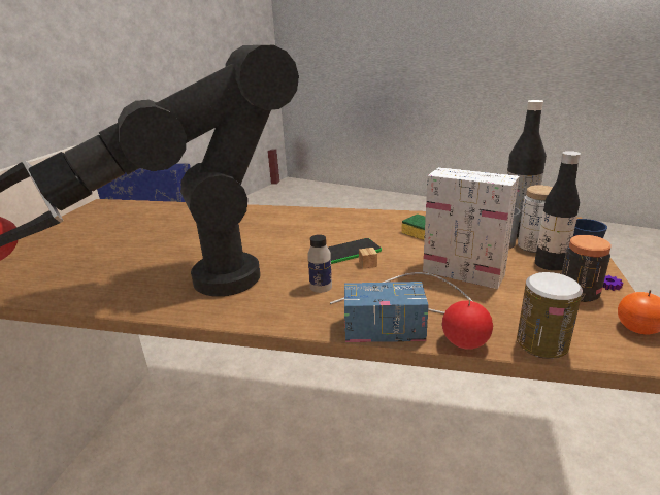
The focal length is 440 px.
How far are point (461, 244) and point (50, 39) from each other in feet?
7.92

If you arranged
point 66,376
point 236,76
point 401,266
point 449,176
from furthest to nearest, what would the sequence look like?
point 66,376
point 401,266
point 449,176
point 236,76

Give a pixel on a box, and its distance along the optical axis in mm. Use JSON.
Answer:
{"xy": [385, 311], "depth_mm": 687}

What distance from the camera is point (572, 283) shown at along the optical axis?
25.17 inches

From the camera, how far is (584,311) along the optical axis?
0.76 m

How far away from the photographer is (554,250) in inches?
34.41

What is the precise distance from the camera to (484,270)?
0.84 metres

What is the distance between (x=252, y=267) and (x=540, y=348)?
0.53m

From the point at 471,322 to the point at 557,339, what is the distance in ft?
0.40

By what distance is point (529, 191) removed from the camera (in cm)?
92.7

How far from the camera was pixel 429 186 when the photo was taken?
83.0 cm

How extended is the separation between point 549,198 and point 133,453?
142.0 cm

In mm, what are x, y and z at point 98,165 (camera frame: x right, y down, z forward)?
(-374, -132, 717)

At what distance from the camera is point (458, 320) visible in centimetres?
65.9

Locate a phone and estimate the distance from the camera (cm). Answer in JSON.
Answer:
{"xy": [351, 250], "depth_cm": 100.2}

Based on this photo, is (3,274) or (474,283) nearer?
(474,283)

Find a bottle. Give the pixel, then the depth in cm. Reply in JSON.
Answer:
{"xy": [559, 216], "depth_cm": 84.4}

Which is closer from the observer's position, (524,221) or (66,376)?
(524,221)

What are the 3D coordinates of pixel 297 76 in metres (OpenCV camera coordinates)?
(-0.056, -0.295, 0.767)

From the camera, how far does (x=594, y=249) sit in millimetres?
743
